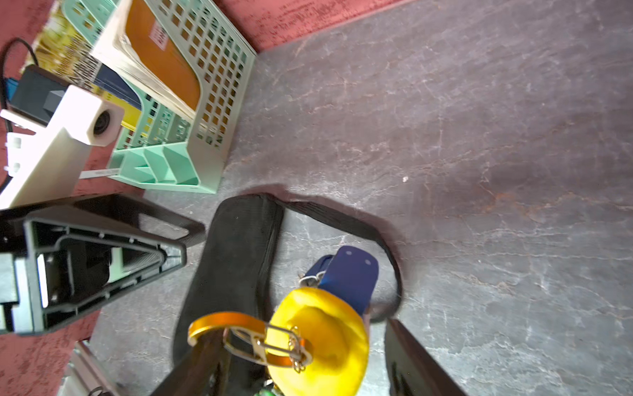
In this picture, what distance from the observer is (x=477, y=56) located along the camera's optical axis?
1.019 ft

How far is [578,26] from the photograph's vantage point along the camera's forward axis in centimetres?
27.1

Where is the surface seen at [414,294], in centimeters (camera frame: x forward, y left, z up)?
(26.6, -10.5, -9.7)

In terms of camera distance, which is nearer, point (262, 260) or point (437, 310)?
point (437, 310)

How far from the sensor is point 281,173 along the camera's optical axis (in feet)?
1.341

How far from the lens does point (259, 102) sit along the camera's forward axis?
49.5cm

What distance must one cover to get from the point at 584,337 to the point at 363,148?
0.266 meters

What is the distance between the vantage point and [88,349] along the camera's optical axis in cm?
54.2

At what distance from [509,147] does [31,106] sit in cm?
40.1

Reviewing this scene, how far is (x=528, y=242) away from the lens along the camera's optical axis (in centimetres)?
23.7

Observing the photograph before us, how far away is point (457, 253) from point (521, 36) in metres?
0.249

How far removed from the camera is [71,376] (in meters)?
0.528

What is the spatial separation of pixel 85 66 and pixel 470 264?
76.4 cm

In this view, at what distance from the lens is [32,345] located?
501 millimetres

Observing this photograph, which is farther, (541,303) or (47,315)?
(541,303)

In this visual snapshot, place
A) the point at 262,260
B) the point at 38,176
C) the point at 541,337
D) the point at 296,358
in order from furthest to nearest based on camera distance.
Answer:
the point at 262,260
the point at 541,337
the point at 38,176
the point at 296,358

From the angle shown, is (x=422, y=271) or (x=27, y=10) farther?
(x=27, y=10)

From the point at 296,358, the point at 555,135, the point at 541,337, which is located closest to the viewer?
the point at 296,358

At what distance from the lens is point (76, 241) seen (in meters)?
0.132

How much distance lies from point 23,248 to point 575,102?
44.6 cm

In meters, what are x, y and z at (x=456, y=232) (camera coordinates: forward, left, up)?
(0.266, -0.148, -0.035)

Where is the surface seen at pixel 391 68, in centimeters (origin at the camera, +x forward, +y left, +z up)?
(36.5, -11.1, 18.0)

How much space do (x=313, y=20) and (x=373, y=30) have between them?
0.150 meters
